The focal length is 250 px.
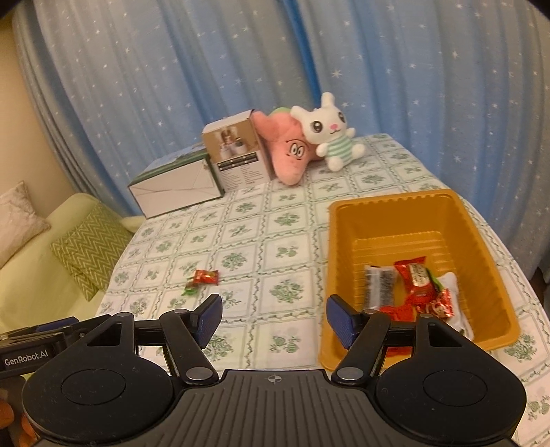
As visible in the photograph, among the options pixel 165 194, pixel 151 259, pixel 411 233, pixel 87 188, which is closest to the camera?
pixel 411 233

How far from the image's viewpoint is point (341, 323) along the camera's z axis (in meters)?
0.108

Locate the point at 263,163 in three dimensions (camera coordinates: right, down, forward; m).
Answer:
(-0.028, -0.195, 0.654)

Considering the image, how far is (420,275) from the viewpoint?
0.959 feet

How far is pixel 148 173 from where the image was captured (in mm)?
703

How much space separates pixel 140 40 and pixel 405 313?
1.183 m

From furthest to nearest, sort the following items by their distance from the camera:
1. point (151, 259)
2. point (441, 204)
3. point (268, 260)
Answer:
1. point (151, 259)
2. point (268, 260)
3. point (441, 204)

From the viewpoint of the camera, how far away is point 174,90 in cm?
83.6

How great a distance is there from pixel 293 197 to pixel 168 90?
719mm

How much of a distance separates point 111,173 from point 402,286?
150.3 cm

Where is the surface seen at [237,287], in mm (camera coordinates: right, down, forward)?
(-61, 83, 427)

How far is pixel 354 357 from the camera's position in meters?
0.065

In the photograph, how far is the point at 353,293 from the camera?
1.114 feet

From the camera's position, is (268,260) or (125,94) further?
(125,94)

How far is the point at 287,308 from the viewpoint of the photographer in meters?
0.364

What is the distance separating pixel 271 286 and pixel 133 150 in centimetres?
112.8

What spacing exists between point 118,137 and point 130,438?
1419mm

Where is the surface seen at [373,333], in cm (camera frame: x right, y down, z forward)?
(3.3, 3.1, 7.7)

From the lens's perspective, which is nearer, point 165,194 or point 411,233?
point 411,233

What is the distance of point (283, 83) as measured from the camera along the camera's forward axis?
2.254ft

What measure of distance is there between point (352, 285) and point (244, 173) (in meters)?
0.444

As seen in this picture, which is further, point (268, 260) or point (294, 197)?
point (294, 197)

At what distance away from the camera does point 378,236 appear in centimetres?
41.0
